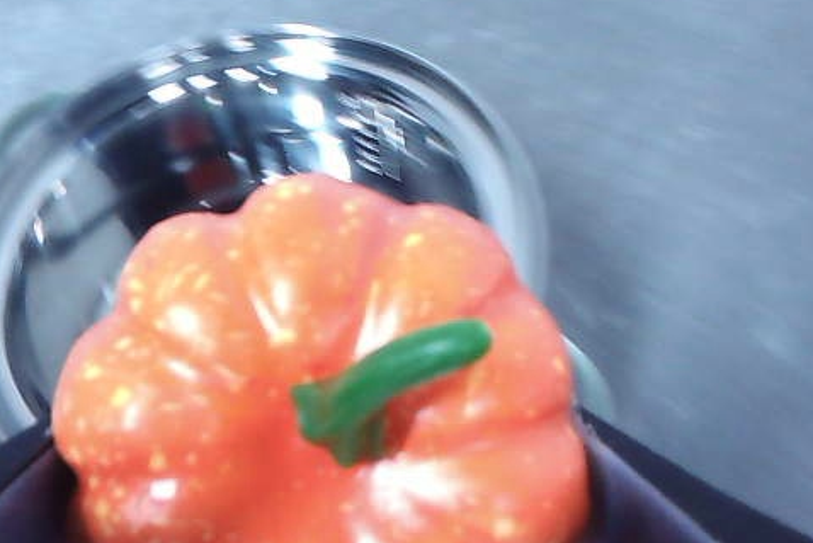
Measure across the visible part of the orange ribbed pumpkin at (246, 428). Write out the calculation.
Physical span ≈ 6.5 cm
Endpoints: (55, 428), (574, 428)
Apparent span = 574 - 55 = 519 px
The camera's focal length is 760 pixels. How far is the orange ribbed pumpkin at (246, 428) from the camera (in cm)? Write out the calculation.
Distance = focal length × physical span / apparent span = 760 × 6.5 / 519 = 9.5 cm
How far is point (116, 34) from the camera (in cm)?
60.7
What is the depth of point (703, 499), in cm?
8.1
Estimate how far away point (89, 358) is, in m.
0.096
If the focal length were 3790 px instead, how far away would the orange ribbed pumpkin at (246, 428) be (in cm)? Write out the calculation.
Distance = focal length × physical span / apparent span = 3790 × 6.5 / 519 = 47.5 cm
